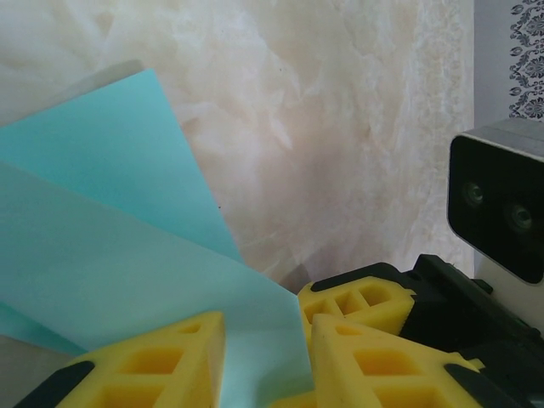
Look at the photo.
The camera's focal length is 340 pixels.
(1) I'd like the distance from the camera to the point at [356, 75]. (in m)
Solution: about 0.193m
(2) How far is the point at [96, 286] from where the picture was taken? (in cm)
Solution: about 7.2cm
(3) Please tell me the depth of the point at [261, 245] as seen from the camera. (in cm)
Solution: about 13.4cm
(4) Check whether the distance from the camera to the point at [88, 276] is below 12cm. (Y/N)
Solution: Y
